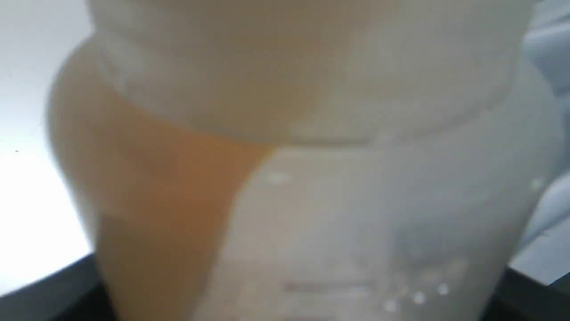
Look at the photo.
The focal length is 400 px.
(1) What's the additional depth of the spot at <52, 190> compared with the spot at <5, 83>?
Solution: 9.7 centimetres
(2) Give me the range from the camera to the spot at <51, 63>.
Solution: 27.9 centimetres
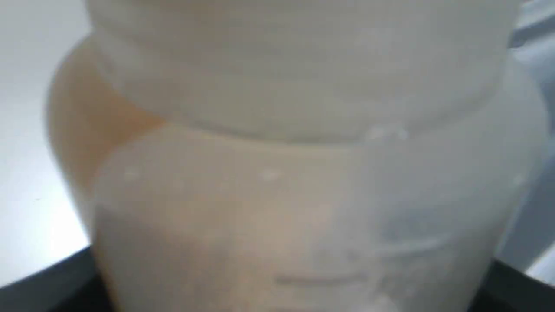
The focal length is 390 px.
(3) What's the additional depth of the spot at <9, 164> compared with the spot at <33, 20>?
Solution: 3.0 centimetres
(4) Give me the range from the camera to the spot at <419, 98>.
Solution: 31.8 centimetres
